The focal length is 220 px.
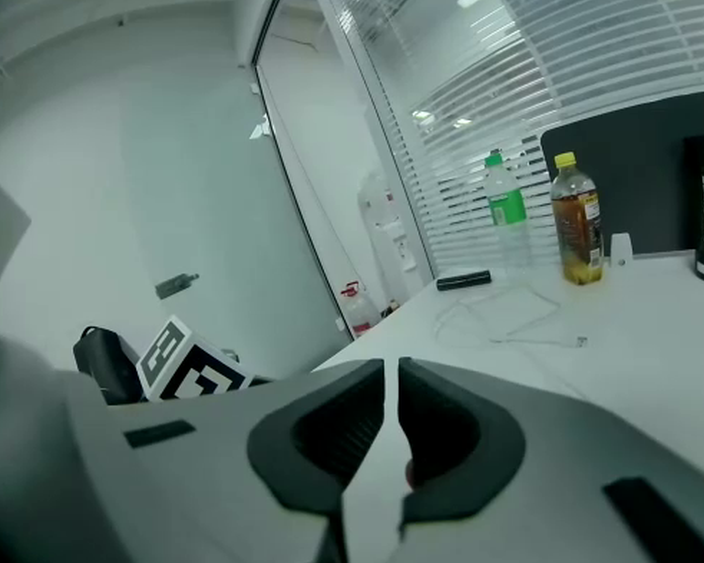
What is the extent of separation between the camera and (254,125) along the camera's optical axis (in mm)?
1157

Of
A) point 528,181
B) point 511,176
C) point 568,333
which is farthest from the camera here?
point 528,181

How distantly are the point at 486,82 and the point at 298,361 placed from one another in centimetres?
156.7

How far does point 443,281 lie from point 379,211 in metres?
1.47

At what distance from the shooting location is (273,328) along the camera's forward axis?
1.30 metres

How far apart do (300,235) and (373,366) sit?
1.35 meters

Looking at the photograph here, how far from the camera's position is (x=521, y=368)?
0.620 ft

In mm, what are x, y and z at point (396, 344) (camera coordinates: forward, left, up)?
(349, -71, -105)

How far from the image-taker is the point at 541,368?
0.17 meters

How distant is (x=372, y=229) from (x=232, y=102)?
1.46 metres

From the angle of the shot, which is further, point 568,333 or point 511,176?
point 511,176

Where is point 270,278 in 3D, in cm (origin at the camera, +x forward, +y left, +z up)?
(128.7, 48.8, 1.2)

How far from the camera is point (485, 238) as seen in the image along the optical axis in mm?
453

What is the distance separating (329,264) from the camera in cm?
176.5

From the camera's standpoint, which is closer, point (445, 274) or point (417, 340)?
point (417, 340)

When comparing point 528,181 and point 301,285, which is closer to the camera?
point 528,181

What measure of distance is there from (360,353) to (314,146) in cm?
184.7

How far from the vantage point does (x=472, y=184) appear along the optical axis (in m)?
0.42

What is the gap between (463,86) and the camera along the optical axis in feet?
1.07

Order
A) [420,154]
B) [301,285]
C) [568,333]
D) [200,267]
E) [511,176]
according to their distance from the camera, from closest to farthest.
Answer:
1. [568,333]
2. [511,176]
3. [420,154]
4. [200,267]
5. [301,285]

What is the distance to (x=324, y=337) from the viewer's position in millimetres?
1467

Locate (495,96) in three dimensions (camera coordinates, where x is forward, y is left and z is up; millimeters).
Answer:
(287, -284, 378)

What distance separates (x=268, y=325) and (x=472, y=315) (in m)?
1.21
